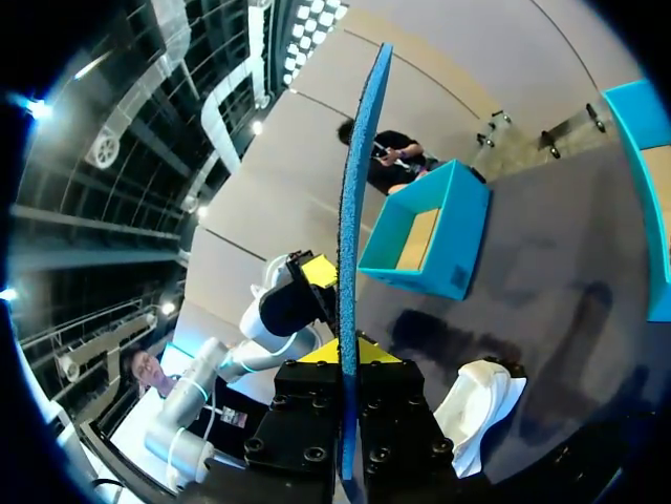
true distance point <375, 156> to point <403, 303> ... 1.20 metres
true distance point <319, 411> to point <187, 135> ... 5.77 metres
true distance point <395, 140> to point <321, 143> ... 0.64 metres
viewer distance to point <403, 303> ... 0.65 metres
larger camera distance point <187, 135> or point <319, 411> ... point <187, 135>
distance from camera to point <395, 140> ... 1.46 metres
